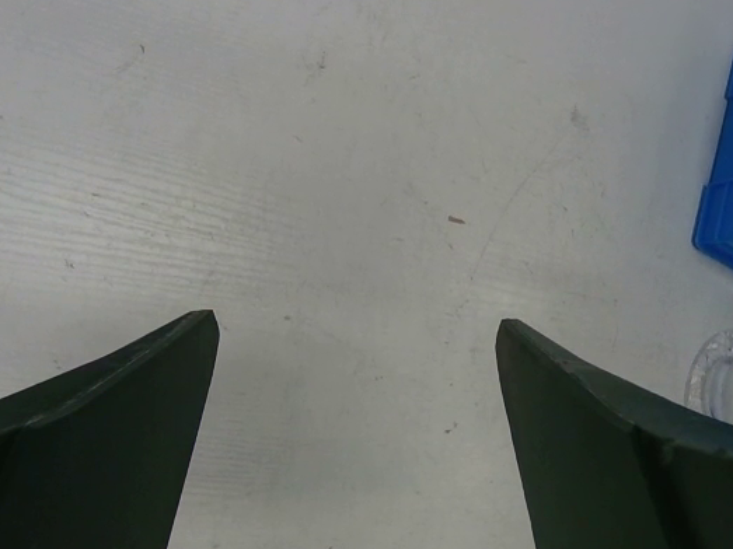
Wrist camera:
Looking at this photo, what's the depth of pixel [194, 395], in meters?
0.135
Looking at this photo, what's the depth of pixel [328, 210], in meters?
0.315
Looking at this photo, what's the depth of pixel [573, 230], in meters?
0.385
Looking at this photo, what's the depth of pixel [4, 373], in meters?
0.252
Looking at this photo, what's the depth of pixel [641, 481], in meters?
0.069
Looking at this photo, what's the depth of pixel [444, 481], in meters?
0.341
